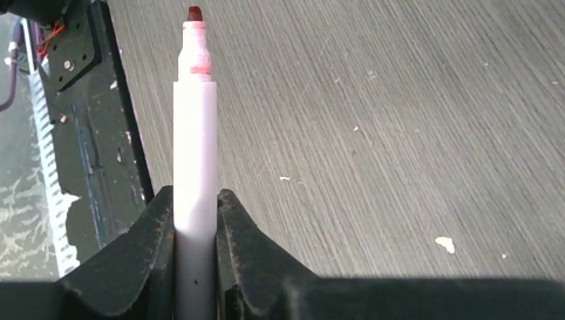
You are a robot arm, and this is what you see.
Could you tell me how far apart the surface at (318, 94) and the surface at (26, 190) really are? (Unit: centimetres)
33.7 centimetres
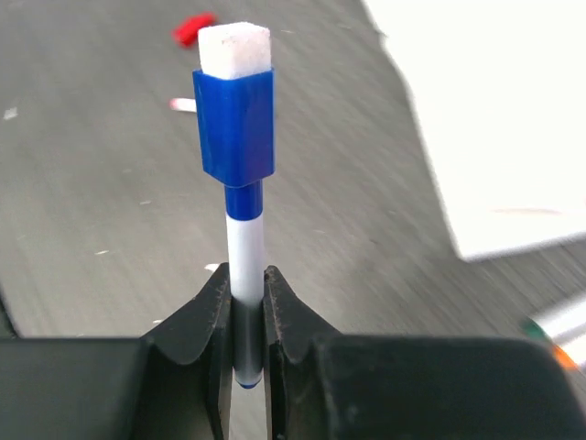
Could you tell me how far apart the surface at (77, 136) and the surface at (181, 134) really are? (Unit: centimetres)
11.1 centimetres
